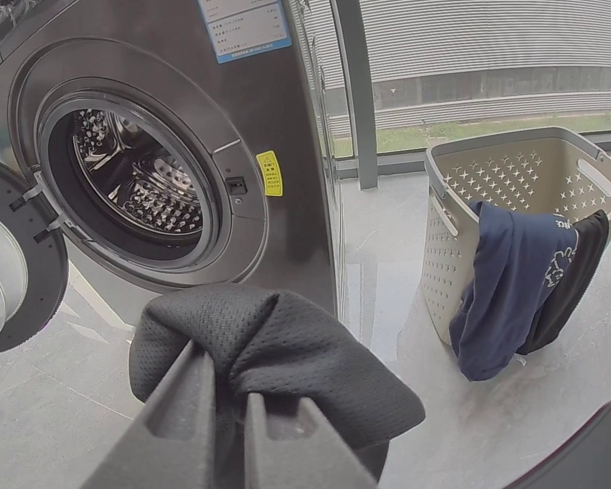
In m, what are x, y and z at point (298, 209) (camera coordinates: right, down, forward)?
(-0.008, -0.039, 0.314)

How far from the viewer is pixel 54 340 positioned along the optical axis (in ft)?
2.20

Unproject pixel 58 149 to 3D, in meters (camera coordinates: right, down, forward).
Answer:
(-0.393, -0.141, 0.311)

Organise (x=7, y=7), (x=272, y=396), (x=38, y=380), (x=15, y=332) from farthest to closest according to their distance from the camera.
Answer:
(x=38, y=380) > (x=15, y=332) > (x=7, y=7) > (x=272, y=396)

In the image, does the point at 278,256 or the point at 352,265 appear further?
the point at 352,265

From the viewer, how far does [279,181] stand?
0.29m

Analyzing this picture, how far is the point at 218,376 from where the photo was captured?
77 millimetres

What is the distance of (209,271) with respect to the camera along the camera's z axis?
1.426 ft

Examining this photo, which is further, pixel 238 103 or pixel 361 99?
pixel 361 99

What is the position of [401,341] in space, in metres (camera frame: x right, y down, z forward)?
(0.221, 0.220, 0.638)

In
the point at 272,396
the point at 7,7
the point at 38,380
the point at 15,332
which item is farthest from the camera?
the point at 38,380

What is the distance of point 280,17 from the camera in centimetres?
17.4

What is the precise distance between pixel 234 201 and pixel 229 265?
128 mm

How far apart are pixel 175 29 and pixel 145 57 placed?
0.154 ft

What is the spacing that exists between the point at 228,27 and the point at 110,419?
0.81 m

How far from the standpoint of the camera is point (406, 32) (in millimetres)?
773

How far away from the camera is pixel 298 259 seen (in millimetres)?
376

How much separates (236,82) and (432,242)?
503 millimetres

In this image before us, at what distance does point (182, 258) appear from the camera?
421 mm

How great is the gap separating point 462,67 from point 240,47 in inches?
40.00

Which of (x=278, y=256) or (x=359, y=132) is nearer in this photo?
(x=278, y=256)

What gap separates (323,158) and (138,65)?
212 millimetres

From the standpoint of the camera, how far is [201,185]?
0.31 metres
